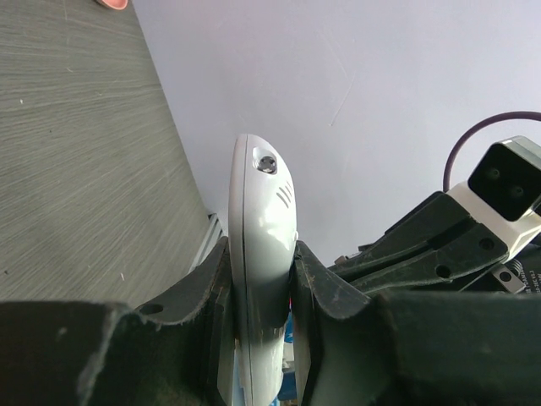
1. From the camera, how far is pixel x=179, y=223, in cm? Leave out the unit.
55.7
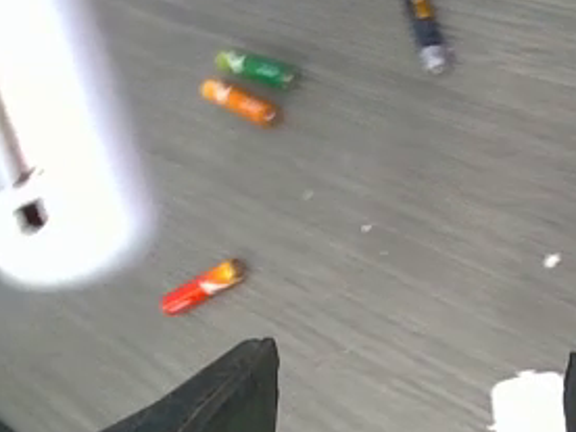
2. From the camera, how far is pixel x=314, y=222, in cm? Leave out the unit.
34.3
